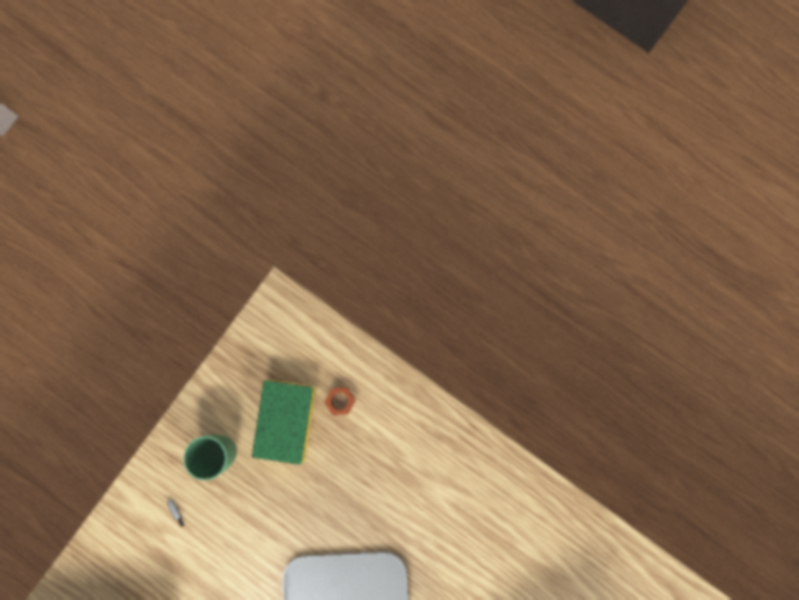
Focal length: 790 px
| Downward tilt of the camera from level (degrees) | 85° |
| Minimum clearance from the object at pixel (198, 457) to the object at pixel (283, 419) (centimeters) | 2.1 centimetres |
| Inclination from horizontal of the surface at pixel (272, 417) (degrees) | 0° |
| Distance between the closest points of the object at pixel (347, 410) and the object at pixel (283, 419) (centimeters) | 1.3 centimetres |
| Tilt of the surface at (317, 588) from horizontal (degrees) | 0° |
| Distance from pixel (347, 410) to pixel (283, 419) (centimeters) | 7.6 centimetres |
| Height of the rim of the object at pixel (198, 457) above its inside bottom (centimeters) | 6.9 centimetres |
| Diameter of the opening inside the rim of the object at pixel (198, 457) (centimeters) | 4.6 centimetres |
